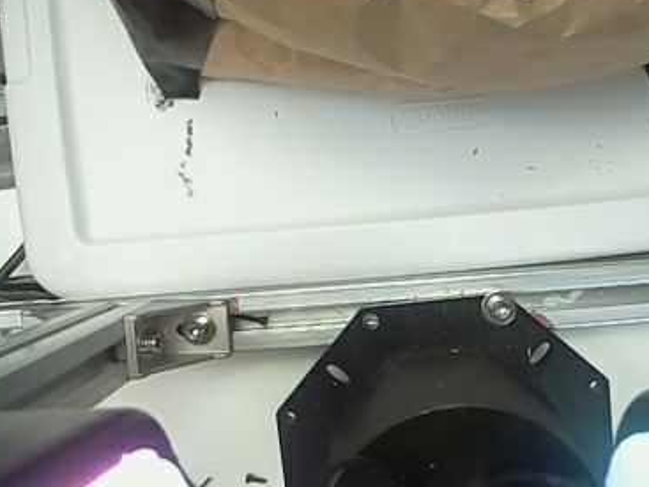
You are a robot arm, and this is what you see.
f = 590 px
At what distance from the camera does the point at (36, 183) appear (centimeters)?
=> Close to 31.4 cm.
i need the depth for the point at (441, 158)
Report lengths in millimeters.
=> Its depth is about 280 mm.
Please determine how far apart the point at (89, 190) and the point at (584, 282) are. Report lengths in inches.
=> Best guess: 10.1 in.
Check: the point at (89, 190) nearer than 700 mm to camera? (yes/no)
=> yes
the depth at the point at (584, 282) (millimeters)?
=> 275 mm or so.
